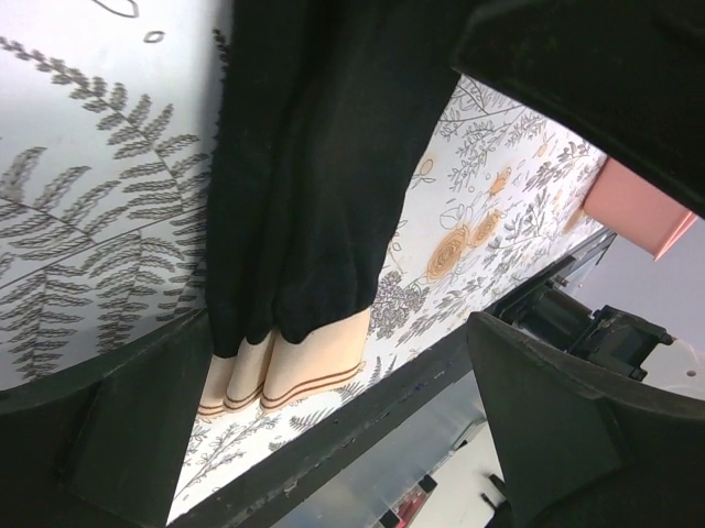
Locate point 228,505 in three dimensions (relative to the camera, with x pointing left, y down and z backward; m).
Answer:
(0.071, 0.147, -0.265)

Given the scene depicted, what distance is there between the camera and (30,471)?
0.063 m

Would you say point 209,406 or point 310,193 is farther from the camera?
point 209,406

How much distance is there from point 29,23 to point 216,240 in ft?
0.211

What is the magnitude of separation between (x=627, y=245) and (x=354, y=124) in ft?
2.390

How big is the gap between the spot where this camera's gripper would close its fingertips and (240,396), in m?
0.048

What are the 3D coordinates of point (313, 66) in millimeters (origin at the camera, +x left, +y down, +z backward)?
(8, -51, -109)

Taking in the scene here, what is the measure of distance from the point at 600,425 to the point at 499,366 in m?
0.048

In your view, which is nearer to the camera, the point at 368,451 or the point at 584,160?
the point at 584,160

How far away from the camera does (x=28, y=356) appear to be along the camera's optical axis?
0.384ft

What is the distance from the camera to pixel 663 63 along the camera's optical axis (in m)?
0.077

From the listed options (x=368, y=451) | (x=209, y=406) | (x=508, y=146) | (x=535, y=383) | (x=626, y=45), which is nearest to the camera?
(x=626, y=45)

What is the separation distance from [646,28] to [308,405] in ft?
0.780

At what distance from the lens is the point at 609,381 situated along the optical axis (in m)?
0.086

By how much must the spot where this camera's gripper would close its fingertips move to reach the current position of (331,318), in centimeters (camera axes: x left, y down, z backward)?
(0.4, 0.1, -1.5)

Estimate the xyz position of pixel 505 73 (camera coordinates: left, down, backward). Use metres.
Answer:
(-0.033, -0.040, -0.089)

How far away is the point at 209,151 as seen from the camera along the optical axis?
12.0 centimetres

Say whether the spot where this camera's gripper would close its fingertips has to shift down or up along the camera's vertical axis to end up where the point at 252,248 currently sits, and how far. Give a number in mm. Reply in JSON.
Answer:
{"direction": "up", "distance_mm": 24}

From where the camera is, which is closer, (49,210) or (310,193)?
(49,210)

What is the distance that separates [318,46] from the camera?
10.7 centimetres

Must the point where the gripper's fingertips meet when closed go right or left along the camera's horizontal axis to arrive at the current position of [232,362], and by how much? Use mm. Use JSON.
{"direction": "left", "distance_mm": 38}

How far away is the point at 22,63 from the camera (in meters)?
0.082

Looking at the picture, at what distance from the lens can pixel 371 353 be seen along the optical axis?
0.283 metres

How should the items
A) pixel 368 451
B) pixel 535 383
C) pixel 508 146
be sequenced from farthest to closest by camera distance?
pixel 368 451 > pixel 508 146 > pixel 535 383

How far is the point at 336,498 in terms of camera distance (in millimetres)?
438

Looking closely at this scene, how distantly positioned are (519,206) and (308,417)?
21.1cm

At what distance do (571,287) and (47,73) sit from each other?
762mm
